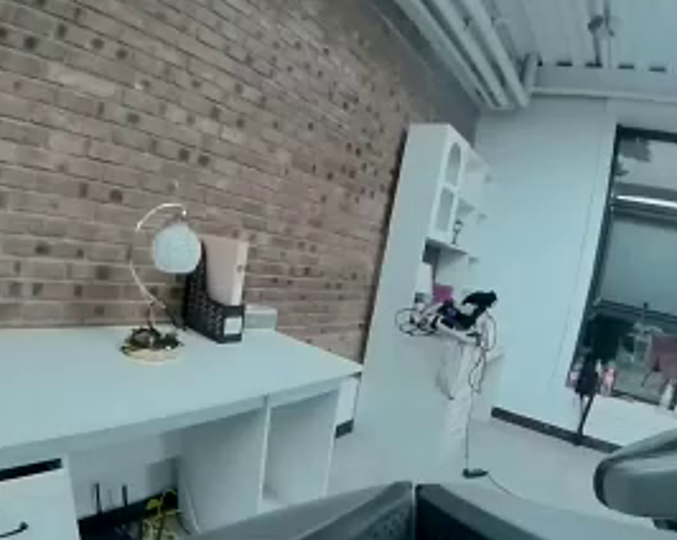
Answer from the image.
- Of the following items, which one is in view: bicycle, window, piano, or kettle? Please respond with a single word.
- Window
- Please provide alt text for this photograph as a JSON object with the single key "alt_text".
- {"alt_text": "A tilted view of a room with a brick wall, a white desk and a tall white cabinet."}
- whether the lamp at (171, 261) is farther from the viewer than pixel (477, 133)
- no
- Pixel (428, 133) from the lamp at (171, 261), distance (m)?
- 1.61m
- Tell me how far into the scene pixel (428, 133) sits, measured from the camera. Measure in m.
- 2.07m
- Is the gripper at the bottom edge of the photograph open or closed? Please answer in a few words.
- It appears to be closed.
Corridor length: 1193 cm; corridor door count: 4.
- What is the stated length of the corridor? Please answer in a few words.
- 1193 cm
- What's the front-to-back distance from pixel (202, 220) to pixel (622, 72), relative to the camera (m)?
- 0.89m
